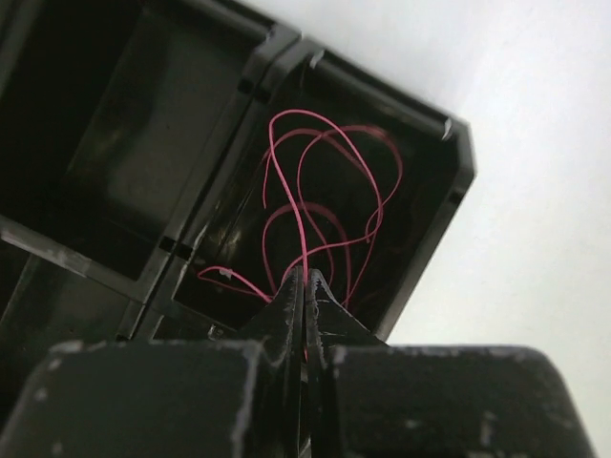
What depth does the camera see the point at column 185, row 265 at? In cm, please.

Around 19.1 centimetres.

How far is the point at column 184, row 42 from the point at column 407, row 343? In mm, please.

Around 272 millimetres.

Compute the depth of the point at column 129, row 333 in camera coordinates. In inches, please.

Around 7.8 inches.

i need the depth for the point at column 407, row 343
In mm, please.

Around 285 millimetres.

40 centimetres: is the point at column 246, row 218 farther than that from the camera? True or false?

False.

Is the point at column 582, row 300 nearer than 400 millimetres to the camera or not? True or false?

True.

